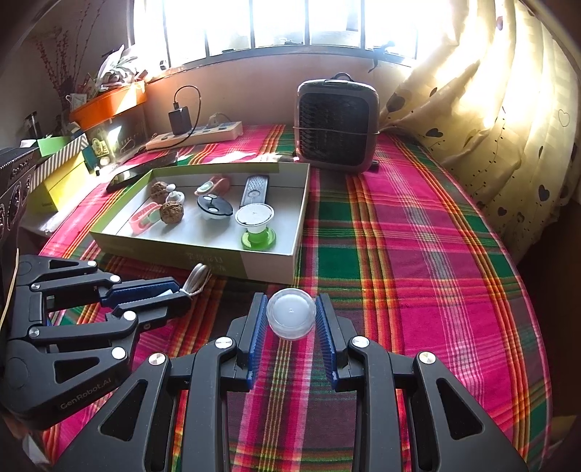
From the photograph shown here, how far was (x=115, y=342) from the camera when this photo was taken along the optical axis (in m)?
0.079

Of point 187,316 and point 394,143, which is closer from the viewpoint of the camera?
point 187,316

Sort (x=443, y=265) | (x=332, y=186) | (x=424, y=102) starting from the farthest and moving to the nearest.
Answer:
(x=424, y=102) → (x=332, y=186) → (x=443, y=265)

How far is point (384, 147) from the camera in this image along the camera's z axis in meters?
0.401

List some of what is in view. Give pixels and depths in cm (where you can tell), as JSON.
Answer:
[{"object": "small round clear plastic cap", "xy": [291, 318]}, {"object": "cable", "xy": [196, 278]}, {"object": "power strip", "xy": [196, 136], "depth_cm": 43.5}, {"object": "small dark heater", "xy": [336, 127], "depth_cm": 25.9}]

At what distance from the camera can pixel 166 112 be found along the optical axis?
53.7 cm

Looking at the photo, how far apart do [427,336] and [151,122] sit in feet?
2.769

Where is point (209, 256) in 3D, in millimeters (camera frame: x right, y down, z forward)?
(-61, 10, 164)

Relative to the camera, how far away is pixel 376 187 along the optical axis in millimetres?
279

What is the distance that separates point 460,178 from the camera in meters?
0.488

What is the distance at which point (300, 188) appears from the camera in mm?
272

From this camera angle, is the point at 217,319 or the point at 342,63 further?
the point at 342,63

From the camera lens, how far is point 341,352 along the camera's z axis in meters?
0.073

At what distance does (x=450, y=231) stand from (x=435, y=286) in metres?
0.096

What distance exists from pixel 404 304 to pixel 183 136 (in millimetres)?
535

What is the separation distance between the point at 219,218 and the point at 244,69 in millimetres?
482

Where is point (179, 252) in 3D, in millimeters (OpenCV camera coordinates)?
(-89, 7, 169)

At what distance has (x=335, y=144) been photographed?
274 mm
